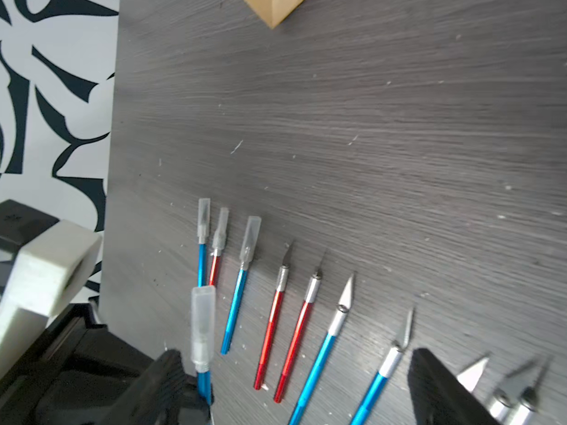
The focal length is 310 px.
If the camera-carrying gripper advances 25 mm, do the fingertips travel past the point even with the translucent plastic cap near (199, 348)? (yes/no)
no
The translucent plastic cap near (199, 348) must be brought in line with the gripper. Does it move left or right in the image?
right
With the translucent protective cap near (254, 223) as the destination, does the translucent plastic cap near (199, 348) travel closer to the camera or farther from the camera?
farther
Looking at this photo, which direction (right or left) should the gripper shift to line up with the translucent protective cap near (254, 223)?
left
